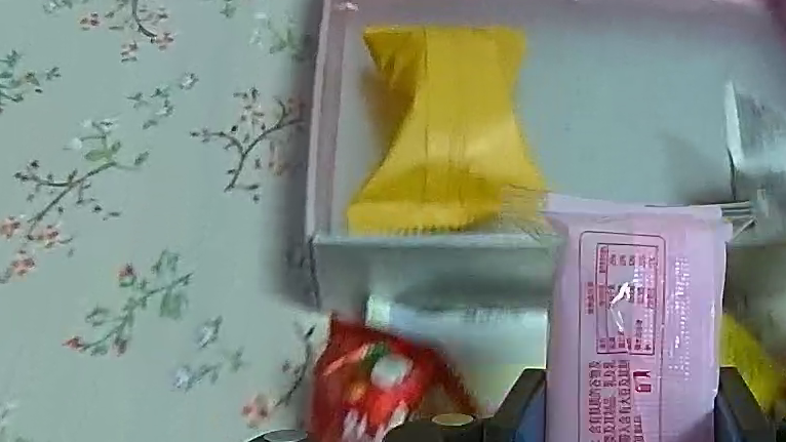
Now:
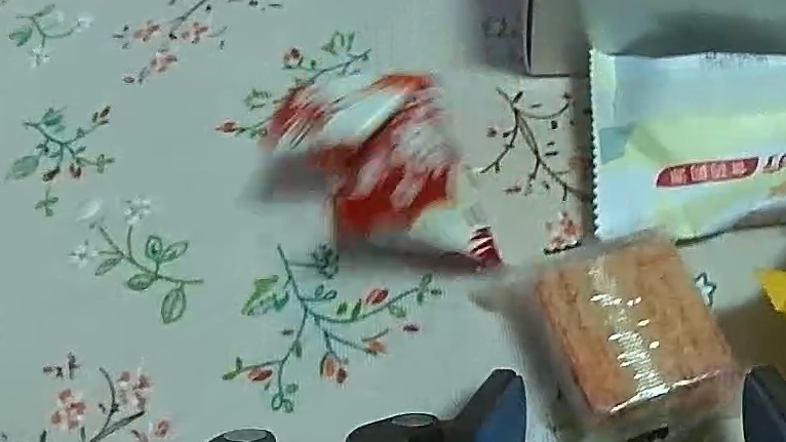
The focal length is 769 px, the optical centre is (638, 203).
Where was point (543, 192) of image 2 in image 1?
hidden
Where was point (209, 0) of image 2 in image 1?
[61, 200]
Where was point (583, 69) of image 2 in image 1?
[361, 315]
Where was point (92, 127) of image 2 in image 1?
out of view
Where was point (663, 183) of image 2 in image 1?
hidden
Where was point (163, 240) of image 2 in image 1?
out of view
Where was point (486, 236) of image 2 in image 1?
out of view
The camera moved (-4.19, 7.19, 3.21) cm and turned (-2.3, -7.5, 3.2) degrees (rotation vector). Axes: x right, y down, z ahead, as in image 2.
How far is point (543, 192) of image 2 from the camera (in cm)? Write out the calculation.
In image 1: hidden, so can't triangulate
Estimated depth ≈ 20.9 cm
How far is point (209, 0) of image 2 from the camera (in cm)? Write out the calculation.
In image 1: (61, 200)
Lens distortion: too large to triangulate
Estimated depth ≈ 23.2 cm
